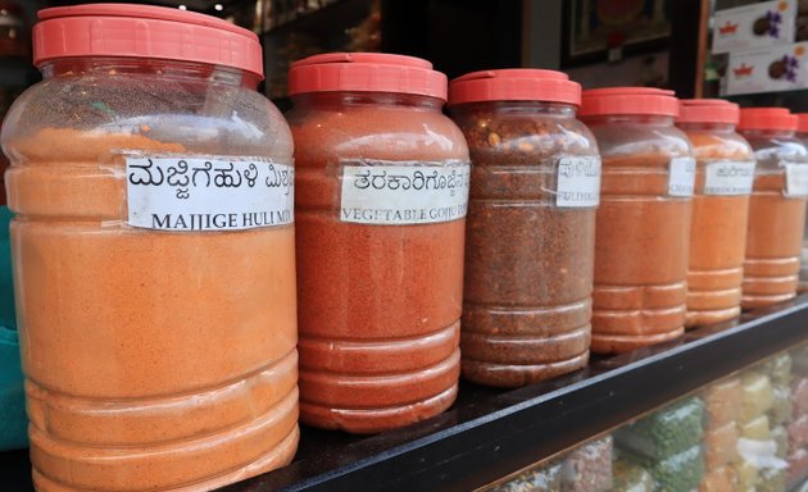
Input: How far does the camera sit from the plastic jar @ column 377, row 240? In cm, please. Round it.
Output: 55
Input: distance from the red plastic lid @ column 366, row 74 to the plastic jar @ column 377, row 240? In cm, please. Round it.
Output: 11
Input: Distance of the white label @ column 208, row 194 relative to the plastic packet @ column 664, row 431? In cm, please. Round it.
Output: 57
